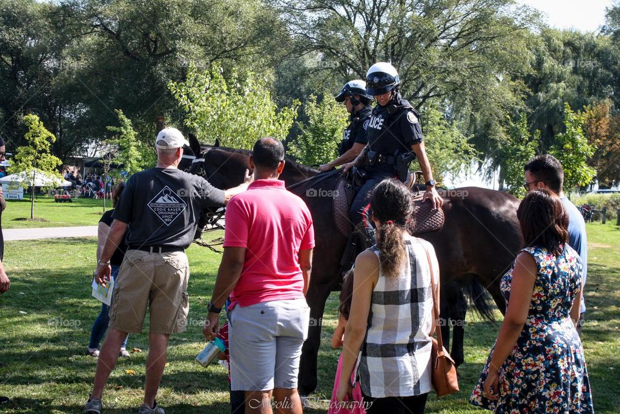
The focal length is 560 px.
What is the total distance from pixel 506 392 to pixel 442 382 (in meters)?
0.49

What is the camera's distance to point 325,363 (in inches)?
276

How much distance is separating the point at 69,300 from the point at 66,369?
3.70m

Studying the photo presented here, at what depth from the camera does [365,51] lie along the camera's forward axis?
32000mm

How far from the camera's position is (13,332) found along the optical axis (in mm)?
7469

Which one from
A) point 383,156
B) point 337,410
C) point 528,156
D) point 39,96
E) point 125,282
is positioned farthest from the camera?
point 39,96

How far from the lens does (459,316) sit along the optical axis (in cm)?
691

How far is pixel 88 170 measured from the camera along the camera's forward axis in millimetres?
68750

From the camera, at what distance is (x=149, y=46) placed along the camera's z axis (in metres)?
37.2

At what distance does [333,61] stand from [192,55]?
336 inches

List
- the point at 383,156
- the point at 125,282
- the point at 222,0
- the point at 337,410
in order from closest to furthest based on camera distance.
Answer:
the point at 337,410, the point at 125,282, the point at 383,156, the point at 222,0

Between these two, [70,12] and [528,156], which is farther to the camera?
[70,12]

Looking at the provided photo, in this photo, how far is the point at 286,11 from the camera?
107 feet

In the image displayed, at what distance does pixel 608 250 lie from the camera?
20781 mm

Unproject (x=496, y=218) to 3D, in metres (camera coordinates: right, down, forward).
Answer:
(2.02, 0.12, 6.09)

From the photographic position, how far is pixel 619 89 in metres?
40.2

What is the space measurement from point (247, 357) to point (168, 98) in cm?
3508

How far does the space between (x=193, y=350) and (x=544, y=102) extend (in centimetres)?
3487

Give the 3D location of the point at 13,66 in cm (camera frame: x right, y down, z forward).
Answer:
(-2716, -1289, 5166)

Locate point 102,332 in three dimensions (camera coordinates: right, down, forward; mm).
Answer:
(-2440, 1476, 6617)

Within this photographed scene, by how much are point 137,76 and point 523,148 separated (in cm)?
2437

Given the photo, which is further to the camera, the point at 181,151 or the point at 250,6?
the point at 250,6

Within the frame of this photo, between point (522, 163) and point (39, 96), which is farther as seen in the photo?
point (39, 96)
